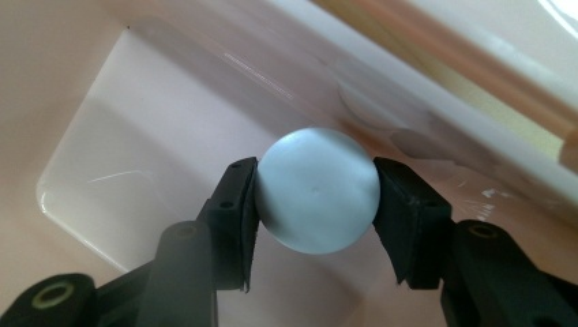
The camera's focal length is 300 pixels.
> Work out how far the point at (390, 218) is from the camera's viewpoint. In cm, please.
8.5 centimeters
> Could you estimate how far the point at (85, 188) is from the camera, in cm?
18.0 centimeters
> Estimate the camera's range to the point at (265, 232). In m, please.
0.173 meters
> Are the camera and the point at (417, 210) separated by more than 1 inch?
Yes
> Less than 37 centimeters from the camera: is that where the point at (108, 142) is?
Yes
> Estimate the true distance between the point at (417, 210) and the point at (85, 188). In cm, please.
19.0 centimeters
